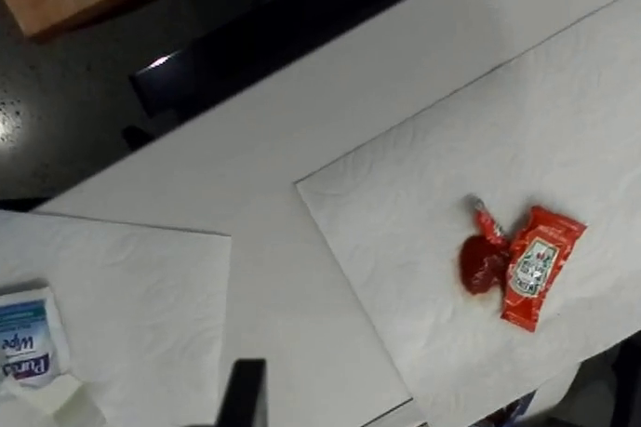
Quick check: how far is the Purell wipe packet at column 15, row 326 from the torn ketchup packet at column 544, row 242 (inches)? 12.0 inches
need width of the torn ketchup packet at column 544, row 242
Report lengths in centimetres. 3.0 centimetres
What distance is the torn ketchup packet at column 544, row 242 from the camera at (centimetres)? 40.0 centimetres
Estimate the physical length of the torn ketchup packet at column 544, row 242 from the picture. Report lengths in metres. 0.068 metres
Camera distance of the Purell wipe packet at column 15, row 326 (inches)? 14.9 inches
